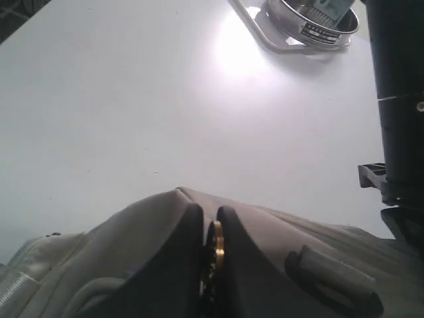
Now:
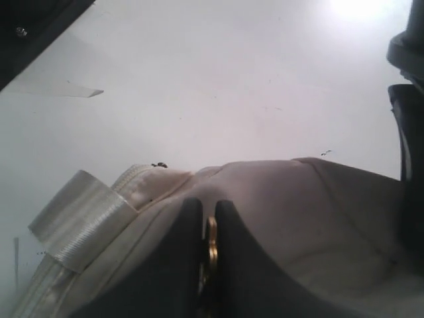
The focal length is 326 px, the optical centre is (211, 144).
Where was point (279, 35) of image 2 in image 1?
[156, 112]
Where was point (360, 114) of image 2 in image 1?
[234, 175]
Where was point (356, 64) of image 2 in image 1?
[226, 131]
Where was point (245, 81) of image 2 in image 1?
[127, 157]
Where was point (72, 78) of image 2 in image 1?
out of view
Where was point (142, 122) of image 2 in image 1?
[15, 214]
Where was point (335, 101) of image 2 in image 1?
[212, 165]
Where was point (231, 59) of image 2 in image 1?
[111, 138]
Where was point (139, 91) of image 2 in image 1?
[11, 182]
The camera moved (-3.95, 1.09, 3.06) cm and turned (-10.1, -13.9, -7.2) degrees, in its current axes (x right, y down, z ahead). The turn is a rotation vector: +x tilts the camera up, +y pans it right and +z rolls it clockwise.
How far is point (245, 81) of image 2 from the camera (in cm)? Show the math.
Same point in image 1: (127, 157)
Lens distortion: small
With the camera's turn undone = (127, 157) rotated by (10.1, 13.9, 7.2) degrees = (210, 94)
Parallax in x = 210 - 245 = -35 px
Pixels from centre = 210 - 211 = -1 px
Depth = (focal length × move right - pixels from centre × move ahead) / parallax = (326 × (-3.95) - (-1) × 3.06) / (-35) = (-1287.7 - (-3.06)) / (-35) = -1284.64 / (-35) = 36.7 cm
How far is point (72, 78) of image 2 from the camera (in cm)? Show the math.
Same point in image 1: out of view, so can't triangulate
Depth by eye ≈ 32.9 cm
